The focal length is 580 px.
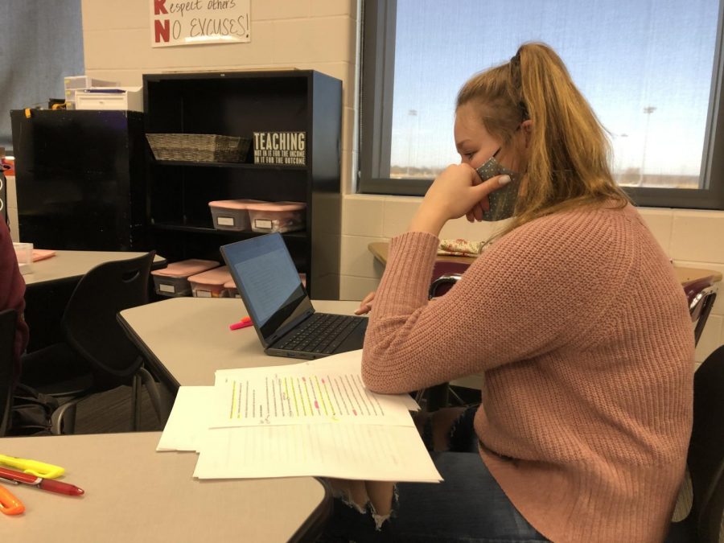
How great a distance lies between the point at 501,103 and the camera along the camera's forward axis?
0.98 metres

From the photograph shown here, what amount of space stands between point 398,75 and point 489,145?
81.0 inches

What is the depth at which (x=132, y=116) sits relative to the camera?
2.79 metres

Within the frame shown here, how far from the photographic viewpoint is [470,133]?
103cm

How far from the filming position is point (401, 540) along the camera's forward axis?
2.97 ft

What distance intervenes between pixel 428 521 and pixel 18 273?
122 cm

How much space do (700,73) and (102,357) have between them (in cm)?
258

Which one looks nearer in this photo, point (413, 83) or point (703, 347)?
point (703, 347)

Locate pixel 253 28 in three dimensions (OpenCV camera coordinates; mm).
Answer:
(-546, -1226, 2943)

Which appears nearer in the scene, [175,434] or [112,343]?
[175,434]

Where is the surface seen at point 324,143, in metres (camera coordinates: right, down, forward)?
(-0.17, -0.59, 2.70)

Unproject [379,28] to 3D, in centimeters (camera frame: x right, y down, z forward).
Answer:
(9, -120, 288)

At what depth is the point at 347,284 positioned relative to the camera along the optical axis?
9.78 ft

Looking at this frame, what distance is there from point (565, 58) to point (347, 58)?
100 centimetres

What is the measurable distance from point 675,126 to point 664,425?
2109 mm

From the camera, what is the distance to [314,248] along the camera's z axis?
8.82ft

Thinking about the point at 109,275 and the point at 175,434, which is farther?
the point at 109,275

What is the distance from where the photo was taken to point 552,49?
3.28ft

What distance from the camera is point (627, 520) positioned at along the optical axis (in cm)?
82

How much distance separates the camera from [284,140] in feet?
8.87

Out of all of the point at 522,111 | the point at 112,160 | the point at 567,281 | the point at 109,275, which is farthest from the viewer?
the point at 112,160

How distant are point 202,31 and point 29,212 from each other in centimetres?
129

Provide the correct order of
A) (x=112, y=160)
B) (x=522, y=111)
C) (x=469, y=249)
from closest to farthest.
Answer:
1. (x=522, y=111)
2. (x=469, y=249)
3. (x=112, y=160)
